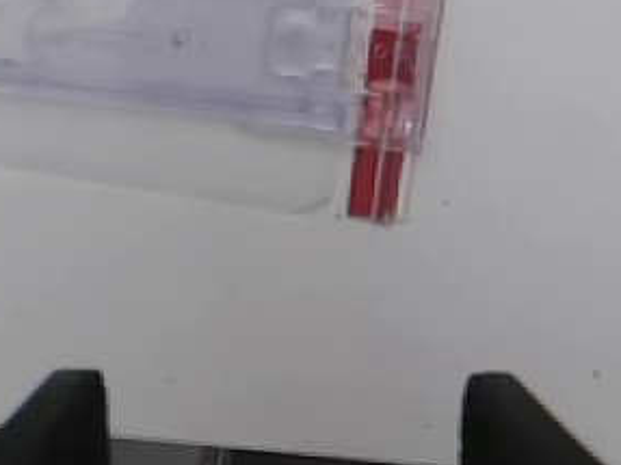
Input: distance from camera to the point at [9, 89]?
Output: 8.1 inches
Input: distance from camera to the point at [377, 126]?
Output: 8.3 inches
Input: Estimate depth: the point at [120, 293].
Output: 8.7 inches
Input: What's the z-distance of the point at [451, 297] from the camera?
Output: 8.9 inches
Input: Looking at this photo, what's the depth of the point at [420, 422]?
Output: 9.2 inches
